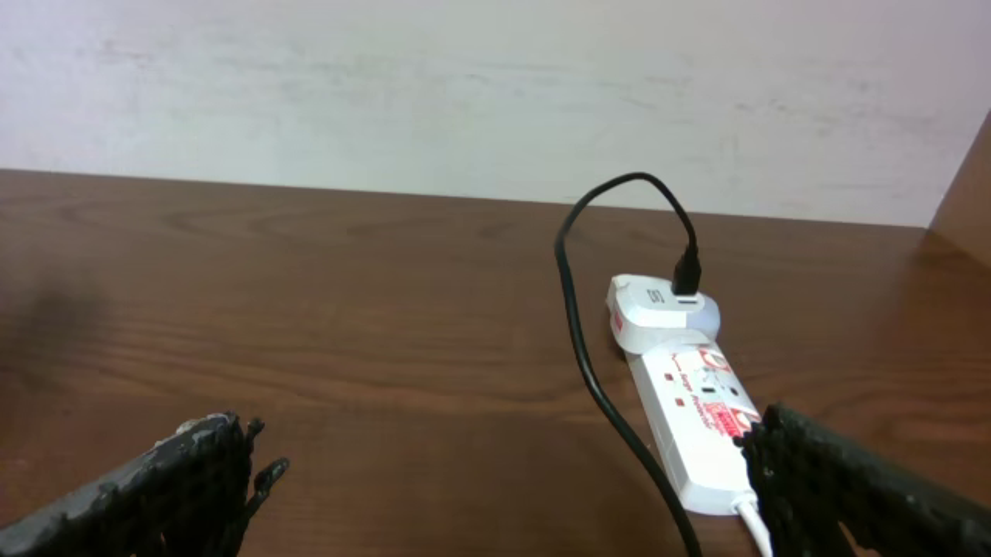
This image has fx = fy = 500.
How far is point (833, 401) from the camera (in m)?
0.36
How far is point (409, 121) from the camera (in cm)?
57.6
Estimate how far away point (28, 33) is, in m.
0.53
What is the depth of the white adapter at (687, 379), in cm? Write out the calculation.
Physical size ≈ 16.1 cm
Edge pixels: (649, 277), (738, 513)
Apparent size = √((738 - 649)² + (513 - 277)²) = 252 px
Depth = focal length · physical size / apparent size = 500 · 16.1 / 252 = 31.9 cm
